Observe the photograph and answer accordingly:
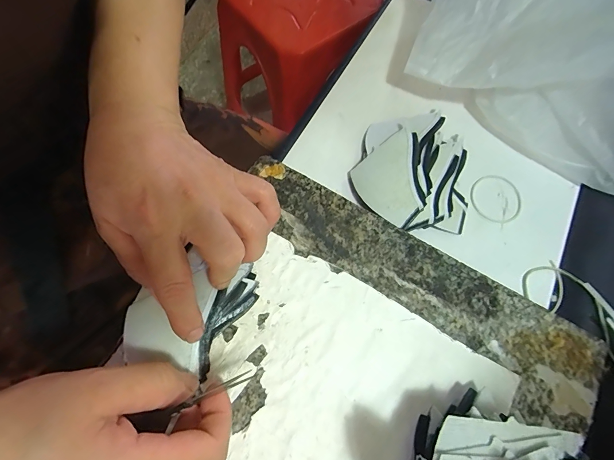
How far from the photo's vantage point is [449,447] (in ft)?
0.57

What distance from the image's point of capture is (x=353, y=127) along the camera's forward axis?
0.33m

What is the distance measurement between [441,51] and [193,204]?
0.27 meters

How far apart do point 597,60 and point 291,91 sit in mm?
571

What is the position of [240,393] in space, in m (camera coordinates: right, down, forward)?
(-0.044, 0.108, 0.221)

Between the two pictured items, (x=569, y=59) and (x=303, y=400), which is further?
(x=569, y=59)

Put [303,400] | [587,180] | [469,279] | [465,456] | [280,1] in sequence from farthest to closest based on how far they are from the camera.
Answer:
[280,1], [587,180], [469,279], [303,400], [465,456]

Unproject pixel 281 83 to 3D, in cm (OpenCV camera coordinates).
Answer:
(-5.6, -32.3, 73.4)

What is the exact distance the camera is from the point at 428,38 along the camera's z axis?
31.3 cm

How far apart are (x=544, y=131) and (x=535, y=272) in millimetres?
133

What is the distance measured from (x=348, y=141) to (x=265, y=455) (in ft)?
0.87

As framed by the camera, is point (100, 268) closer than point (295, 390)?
No

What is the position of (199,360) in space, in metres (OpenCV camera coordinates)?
(-0.071, 0.086, 0.220)

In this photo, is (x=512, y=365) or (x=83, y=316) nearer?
(x=512, y=365)

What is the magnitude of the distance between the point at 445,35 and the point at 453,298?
0.795ft

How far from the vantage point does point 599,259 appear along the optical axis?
0.988ft

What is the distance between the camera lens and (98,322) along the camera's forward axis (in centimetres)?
34.6

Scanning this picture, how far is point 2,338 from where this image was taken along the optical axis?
0.33 m

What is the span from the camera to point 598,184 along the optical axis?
1.005 feet

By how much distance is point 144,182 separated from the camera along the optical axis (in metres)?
0.19

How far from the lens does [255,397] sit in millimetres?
221

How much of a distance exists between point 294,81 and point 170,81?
1.768ft

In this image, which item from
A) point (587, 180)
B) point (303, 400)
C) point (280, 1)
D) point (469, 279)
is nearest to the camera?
point (303, 400)
